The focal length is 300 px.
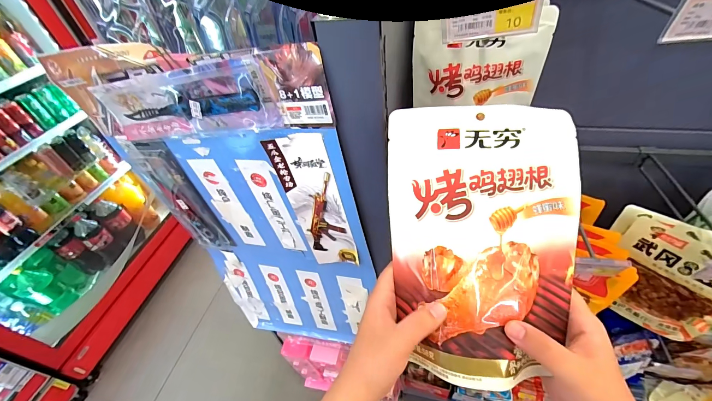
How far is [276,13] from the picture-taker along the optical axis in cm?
35.3

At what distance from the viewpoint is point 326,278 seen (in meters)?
0.592

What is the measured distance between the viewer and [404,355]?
25.3 cm

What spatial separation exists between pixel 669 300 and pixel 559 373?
47.7cm

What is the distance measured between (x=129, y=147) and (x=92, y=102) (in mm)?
72

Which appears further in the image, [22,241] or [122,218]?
[122,218]

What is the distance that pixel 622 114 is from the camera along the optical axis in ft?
1.857

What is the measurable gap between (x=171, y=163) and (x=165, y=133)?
6.2 cm

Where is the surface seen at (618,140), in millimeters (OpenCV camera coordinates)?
(513, -118, 594)

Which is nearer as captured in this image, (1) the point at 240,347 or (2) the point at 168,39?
(2) the point at 168,39

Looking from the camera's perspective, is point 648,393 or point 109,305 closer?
point 648,393

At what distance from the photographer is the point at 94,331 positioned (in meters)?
1.301

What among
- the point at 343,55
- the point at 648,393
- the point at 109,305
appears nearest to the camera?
the point at 343,55

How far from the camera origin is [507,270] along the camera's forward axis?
0.261 meters

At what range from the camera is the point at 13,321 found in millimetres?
1100

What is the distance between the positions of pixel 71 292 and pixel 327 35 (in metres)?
1.613

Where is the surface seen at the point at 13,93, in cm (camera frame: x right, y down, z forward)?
(-131.5, -41.2, 116.7)

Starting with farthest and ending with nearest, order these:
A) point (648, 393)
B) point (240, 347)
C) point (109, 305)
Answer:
point (240, 347)
point (109, 305)
point (648, 393)

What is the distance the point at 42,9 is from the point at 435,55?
4.969 ft

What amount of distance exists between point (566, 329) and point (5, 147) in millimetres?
1751

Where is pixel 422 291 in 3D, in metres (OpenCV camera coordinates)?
(0.062, 0.085, 0.284)

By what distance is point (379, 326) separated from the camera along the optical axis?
27.1 cm

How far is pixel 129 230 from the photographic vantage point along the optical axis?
1.462 metres
